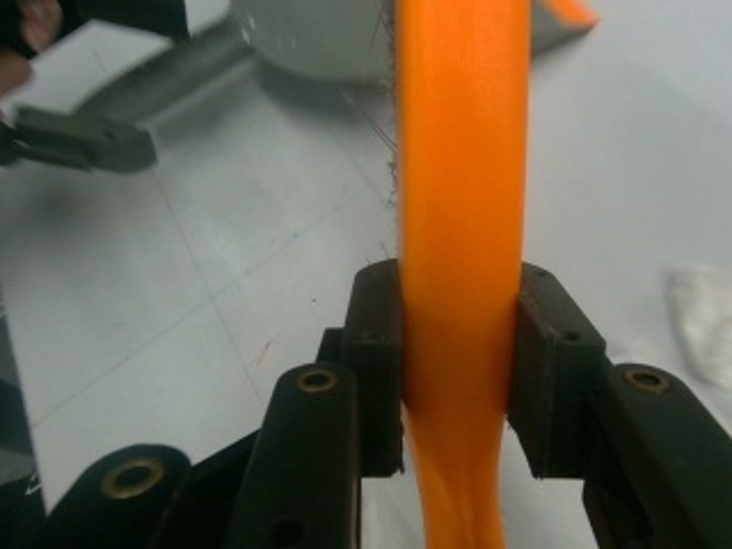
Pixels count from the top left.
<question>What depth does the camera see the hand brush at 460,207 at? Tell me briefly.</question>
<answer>Roughly 8.3 centimetres.</answer>
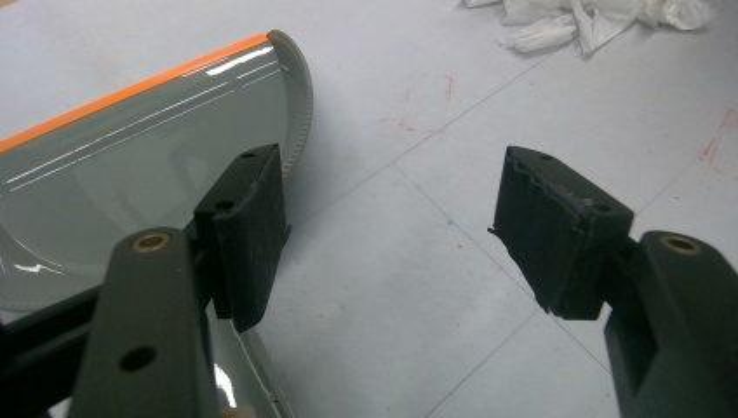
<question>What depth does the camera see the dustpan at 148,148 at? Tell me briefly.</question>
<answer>Roughly 20.0 centimetres.</answer>
